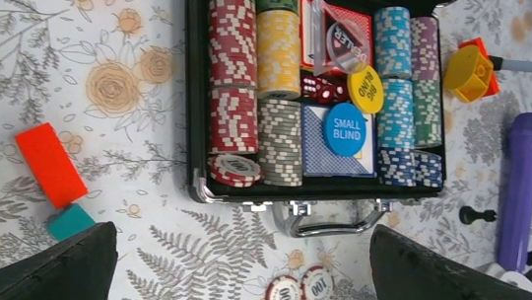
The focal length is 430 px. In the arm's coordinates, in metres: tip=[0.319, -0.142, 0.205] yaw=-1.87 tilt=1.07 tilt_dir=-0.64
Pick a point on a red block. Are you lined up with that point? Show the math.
Red block: at (41, 148)
Spot straight below the gripper: (109, 225)
Gap right in the picture ≈ -0.050 m
Gap up in the picture ≈ 0.051 m
Picture right, in the arm's axes = (cos(yaw), sin(yaw)) = (cos(-1.87), sin(-1.87)) = (-0.295, -0.956)
Picture up, in the arm's axes = (-sin(yaw), cos(yaw)) = (0.956, -0.295)
Move = gap right * picture right + gap up * picture up = -0.050 * (-0.295, -0.956) + 0.051 * (0.956, -0.295) = (0.064, 0.033) m
Target = tip + move = (0.319, -0.142) + (0.064, 0.033) = (0.383, -0.109) m
Length of the move = sqrt(0.064^2 + 0.033^2) = 0.072 m
Lined up (within 0.02 m)? 0.072 >= 0.02, so no
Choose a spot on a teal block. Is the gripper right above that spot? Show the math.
Teal block: at (73, 220)
Spot straight below the gripper: (109, 225)
Gap right in the picture ≈ -0.030 m
Gap up in the picture ≈ 0.004 m
Picture right, in the arm's axes = (cos(yaw), sin(yaw)) = (cos(-1.87), sin(-1.87)) = (-0.295, -0.956)
Picture up, in the arm's axes = (-sin(yaw), cos(yaw)) = (0.956, -0.295)
Move = gap right * picture right + gap up * picture up = -0.030 * (-0.295, -0.956) + 0.004 * (0.956, -0.295) = (0.013, 0.027) m
Target = tip + move = (0.319, -0.142) + (0.013, 0.027) = (0.332, -0.115) m
Length of the move = sqrt(0.013^2 + 0.027^2) = 0.030 m
Lined up (within 0.02 m)? 0.030 >= 0.02, so no
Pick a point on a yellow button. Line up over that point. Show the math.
Yellow button: at (364, 80)
Spot straight below the gripper: (109, 225)
Gap right in the picture ≈ 0.224 m
Gap up in the picture ≈ 0.137 m
Picture right, in the arm's axes = (cos(yaw), sin(yaw)) = (cos(-1.87), sin(-1.87)) = (-0.295, -0.956)
Picture up, in the arm's axes = (-sin(yaw), cos(yaw)) = (0.956, -0.295)
Move = gap right * picture right + gap up * picture up = 0.224 * (-0.295, -0.956) + 0.137 * (0.956, -0.295) = (0.065, -0.255) m
Target = tip + move = (0.319, -0.142) + (0.065, -0.255) = (0.384, -0.397) m
Length of the move = sqrt(0.065^2 + (-0.255)^2) = 0.263 m
Lined up before moving (within 0.02 m)? 0.263 >= 0.02, so no
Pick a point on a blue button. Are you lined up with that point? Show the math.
Blue button: at (346, 128)
Spot straight below the gripper: (109, 225)
Gap right in the picture ≈ 0.203 m
Gap up in the picture ≈ 0.089 m
Picture right, in the arm's axes = (cos(yaw), sin(yaw)) = (cos(-1.87), sin(-1.87)) = (-0.295, -0.956)
Picture up, in the arm's axes = (-sin(yaw), cos(yaw)) = (0.956, -0.295)
Move = gap right * picture right + gap up * picture up = 0.203 * (-0.295, -0.956) + 0.089 * (0.956, -0.295) = (0.025, -0.220) m
Target = tip + move = (0.319, -0.142) + (0.025, -0.220) = (0.344, -0.362) m
Length of the move = sqrt(0.025^2 + (-0.220)^2) = 0.221 m
Lined up (within 0.02 m)? 0.221 >= 0.02, so no
